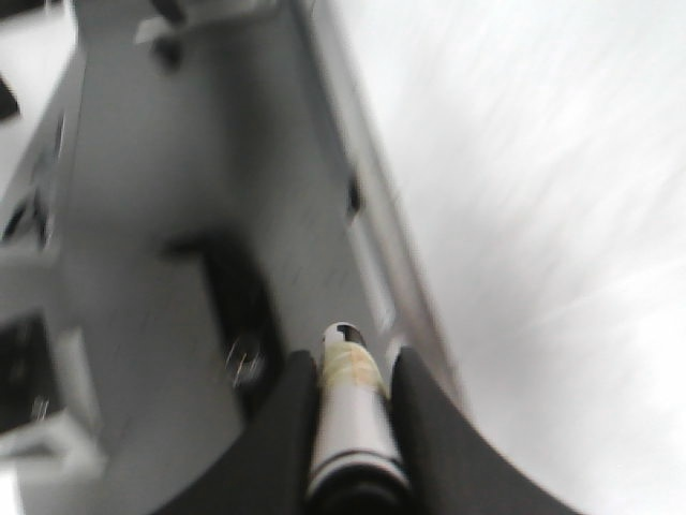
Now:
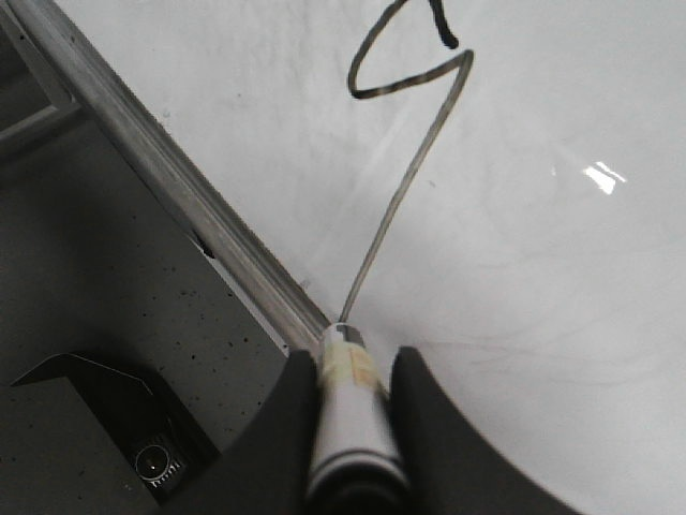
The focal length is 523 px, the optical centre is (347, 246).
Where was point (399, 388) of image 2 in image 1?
on the gripper
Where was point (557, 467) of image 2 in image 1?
out of view
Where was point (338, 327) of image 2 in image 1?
on the gripper
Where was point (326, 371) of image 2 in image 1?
on the gripper
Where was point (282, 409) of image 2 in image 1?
on the gripper
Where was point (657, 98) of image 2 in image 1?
out of view
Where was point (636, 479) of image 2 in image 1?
out of view
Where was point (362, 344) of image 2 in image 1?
on the gripper
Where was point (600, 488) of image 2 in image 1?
out of view
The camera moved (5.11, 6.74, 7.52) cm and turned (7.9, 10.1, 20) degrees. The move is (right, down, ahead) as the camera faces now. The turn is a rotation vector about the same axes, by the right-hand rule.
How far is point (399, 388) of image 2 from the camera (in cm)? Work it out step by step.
Same point in image 1: it moves with the camera, so can't triangulate
Depth ≈ 9.3 cm
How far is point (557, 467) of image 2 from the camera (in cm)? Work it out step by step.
Same point in image 1: out of view, so can't triangulate
Depth ≈ 16.9 cm
